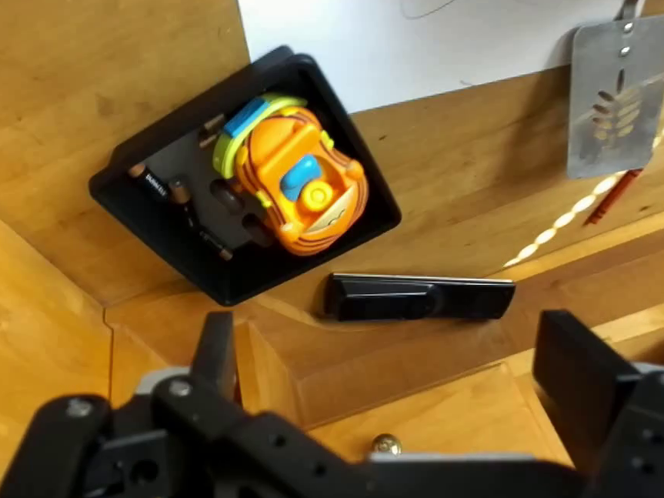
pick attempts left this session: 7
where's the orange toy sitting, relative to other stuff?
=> It's inside the black tray, next to some batteries.
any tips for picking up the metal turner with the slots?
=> Grip it by the handle rather than the thin slotted blade, so it doesn't bend or twist.
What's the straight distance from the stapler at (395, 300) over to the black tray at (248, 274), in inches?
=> Approximately 6 inches.
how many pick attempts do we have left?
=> There are 7 pick attempts left this session.
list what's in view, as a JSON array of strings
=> ["black tray", "orange toy", "batteries", "black stapler-like object", "slotted metal turner", "white sheet", "wooden surface", "round metal knob", "black gripper"]
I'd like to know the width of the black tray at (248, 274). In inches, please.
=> Approximately 7 inches.
